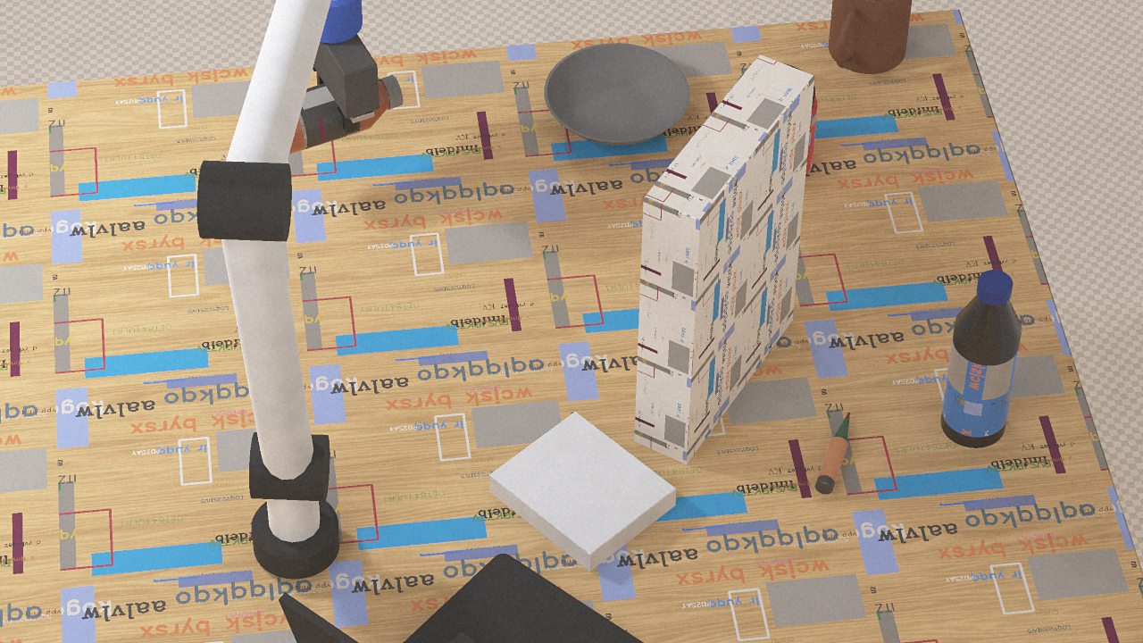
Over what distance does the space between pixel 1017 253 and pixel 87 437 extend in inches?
34.84

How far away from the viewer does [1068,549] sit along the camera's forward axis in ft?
8.854

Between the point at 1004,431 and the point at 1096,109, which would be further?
the point at 1096,109

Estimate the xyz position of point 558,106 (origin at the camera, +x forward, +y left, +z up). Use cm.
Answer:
(305.2, 1.3, 21.1)

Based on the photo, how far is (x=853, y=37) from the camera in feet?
10.109

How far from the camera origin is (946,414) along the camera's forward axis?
2772 millimetres

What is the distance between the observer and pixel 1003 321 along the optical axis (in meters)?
2.674

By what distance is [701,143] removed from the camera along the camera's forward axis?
8.516 feet

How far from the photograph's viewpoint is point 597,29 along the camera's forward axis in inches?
165.57

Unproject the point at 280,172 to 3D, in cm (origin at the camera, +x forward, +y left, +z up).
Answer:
(223.2, 20.8, 10.7)

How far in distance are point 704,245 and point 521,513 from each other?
31.1 cm

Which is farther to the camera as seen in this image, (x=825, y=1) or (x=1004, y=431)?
(x=825, y=1)

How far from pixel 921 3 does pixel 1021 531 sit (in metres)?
1.659

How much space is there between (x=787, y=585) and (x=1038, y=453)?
27.6 centimetres

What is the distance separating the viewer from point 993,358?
2.690 m

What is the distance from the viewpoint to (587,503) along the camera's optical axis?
2.697 metres

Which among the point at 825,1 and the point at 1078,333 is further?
the point at 825,1
